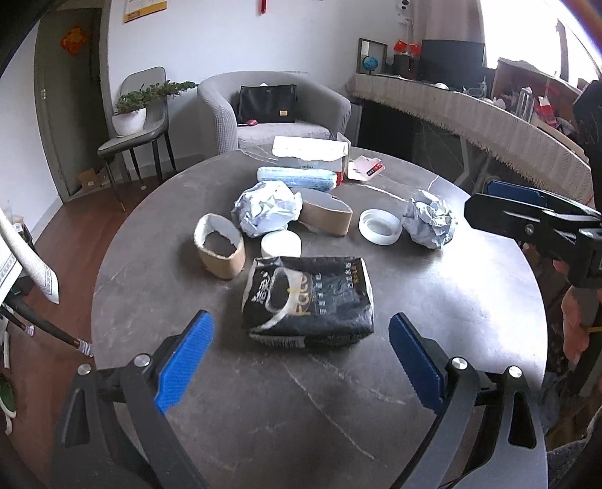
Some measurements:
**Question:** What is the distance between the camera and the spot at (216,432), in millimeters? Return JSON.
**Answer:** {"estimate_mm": 83}

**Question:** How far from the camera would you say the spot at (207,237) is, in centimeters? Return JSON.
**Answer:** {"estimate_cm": 18.8}

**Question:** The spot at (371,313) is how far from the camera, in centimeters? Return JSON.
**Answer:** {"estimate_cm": 12.4}

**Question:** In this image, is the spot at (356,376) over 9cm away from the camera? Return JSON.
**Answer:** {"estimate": true}

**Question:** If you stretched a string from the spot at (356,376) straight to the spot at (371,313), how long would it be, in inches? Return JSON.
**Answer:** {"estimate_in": 1.5}

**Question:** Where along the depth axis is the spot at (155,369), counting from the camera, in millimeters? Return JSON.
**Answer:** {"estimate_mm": 62}

